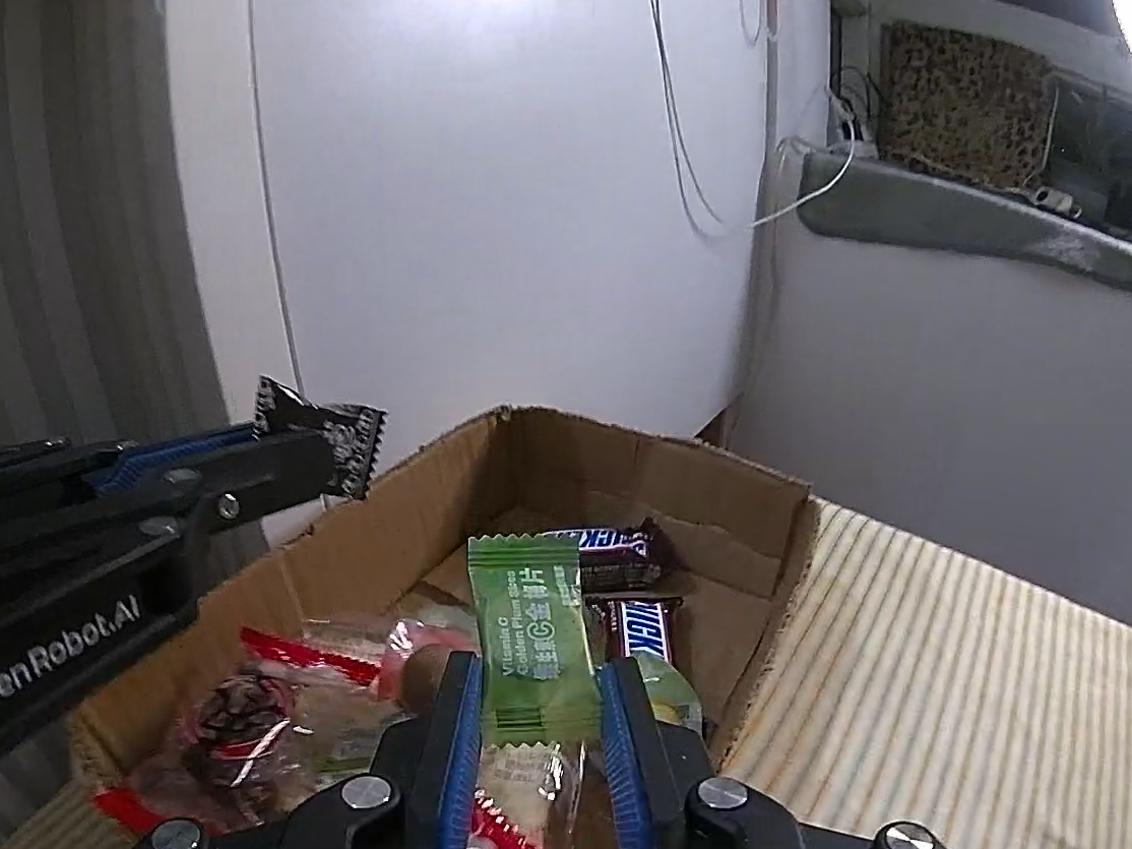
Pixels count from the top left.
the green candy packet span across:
0.8in
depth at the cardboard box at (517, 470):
12.8in
